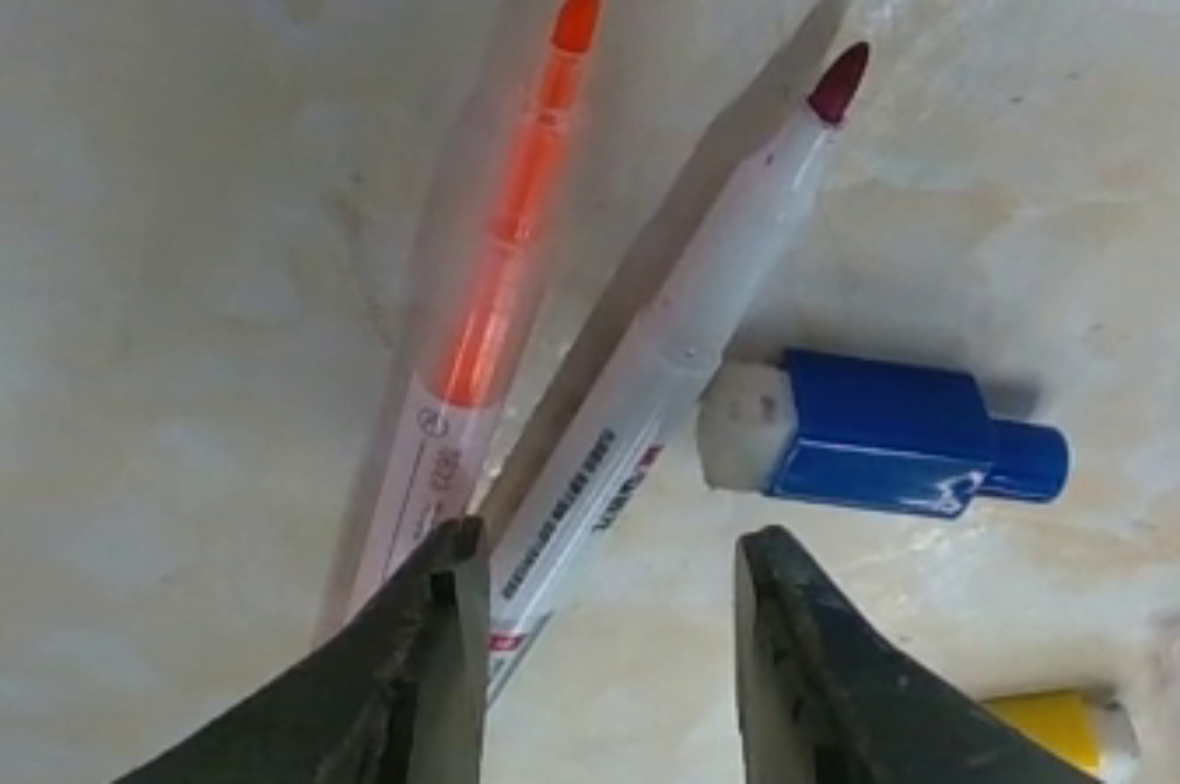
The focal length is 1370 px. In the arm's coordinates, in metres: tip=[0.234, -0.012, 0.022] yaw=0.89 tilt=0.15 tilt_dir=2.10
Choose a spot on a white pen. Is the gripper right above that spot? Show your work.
White pen: at (667, 358)
Going straight down, the gripper lands at: (616, 529)
Gap right in the picture ≈ 0.005 m
Gap up in the picture ≈ 0.024 m
Picture right, in the arm's axes = (cos(yaw), sin(yaw)) = (cos(0.89), sin(0.89)) = (0.629, 0.777)
Picture up, in the arm's axes = (-sin(yaw), cos(yaw)) = (-0.777, 0.629)
Move = gap right × picture right + gap up × picture up = 0.005 × (0.629, 0.777) + 0.024 × (-0.777, 0.629) = (-0.016, 0.019) m
Target = tip + move = (0.234, -0.012) + (-0.016, 0.019) = (0.218, 0.007) m
Length of the move = √((-0.016)² + 0.019²) = 0.025 m
Lined up (within 0.02 m)? 0.025 ≥ 0.02, so no
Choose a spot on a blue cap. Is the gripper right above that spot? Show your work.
Blue cap: at (891, 435)
Going straight down, the gripper lands at: (616, 529)
Gap right in the picture ≈ 0.028 m
Gap up in the picture ≈ 0.014 m
Picture right, in the arm's axes = (cos(yaw), sin(yaw)) = (cos(0.89), sin(0.89)) = (0.629, 0.777)
Picture up, in the arm's axes = (-sin(yaw), cos(yaw)) = (-0.777, 0.629)
Move = gap right × picture right + gap up × picture up = 0.028 × (0.629, 0.777) + 0.014 × (-0.777, 0.629) = (0.007, 0.031) m
Target = tip + move = (0.234, -0.012) + (0.007, 0.031) = (0.241, 0.019) m
Length of the move = √(0.007² + 0.031²) = 0.032 m
Lined up (within 0.02 m)? 0.032 ≥ 0.02, so no
